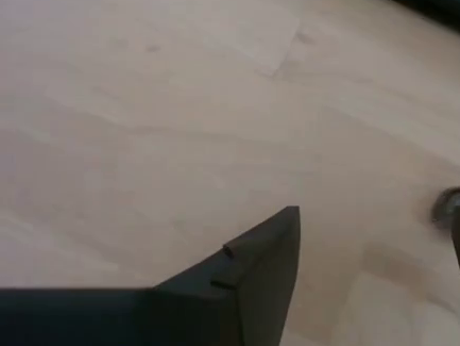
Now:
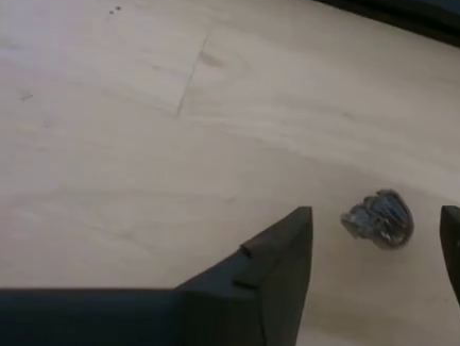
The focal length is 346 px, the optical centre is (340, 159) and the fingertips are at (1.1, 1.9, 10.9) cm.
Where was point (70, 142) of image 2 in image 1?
[183, 91]
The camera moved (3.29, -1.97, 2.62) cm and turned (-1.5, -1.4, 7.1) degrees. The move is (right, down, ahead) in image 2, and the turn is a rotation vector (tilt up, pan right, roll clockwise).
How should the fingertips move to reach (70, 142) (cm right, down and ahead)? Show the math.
Same point in image 1: (183, 91)
Lens distortion: small
Without the rotation = (183, 91) rotated by (1.5, 1.4, -7.1) degrees = (185, 102)
Disparity in x = 185 - 70 = 115 px
Pixels from centre = 185 - 340 = -155 px
Depth = (focal length * move right - pixels from centre * move ahead) / disparity = (346 * 3.29 - (-155) * 2.62) / 115 = (1138.34 - (-406.1)) / 115 = 1544.44 / 115 = 13.4 cm
Right of the camera ~ -10.6 cm
Down from the camera ~ -0.7 cm
From the fingertips = (right, down, depth) - fingertips = (-10.6, -0.7, 13.4) - (1.1, 1.9, 10.9) = (-11.7, -2.6, 2.5) cm
Between the fingers? no
